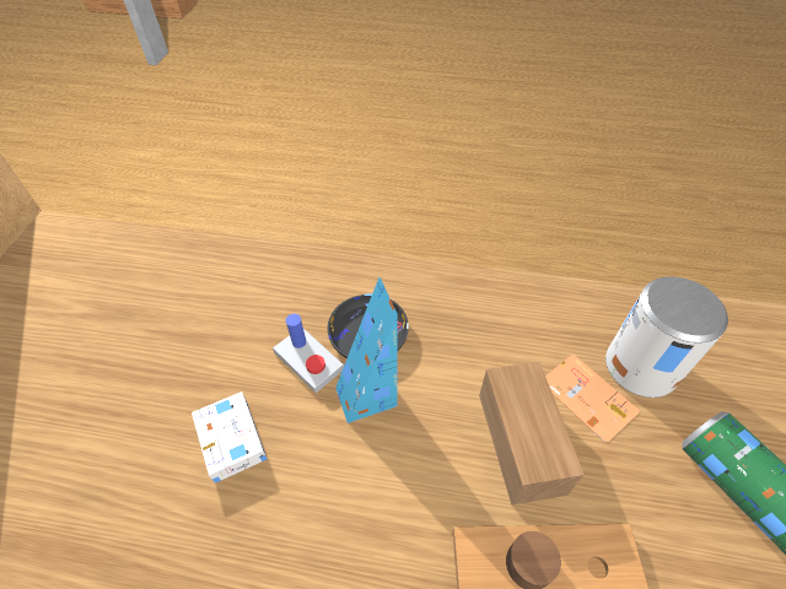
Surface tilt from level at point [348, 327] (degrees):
0
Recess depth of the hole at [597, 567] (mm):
7
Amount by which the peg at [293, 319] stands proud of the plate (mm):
41
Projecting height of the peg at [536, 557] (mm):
25
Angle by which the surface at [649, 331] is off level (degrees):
90
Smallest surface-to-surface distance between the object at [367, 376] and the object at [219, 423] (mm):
82
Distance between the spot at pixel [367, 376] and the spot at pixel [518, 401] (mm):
138
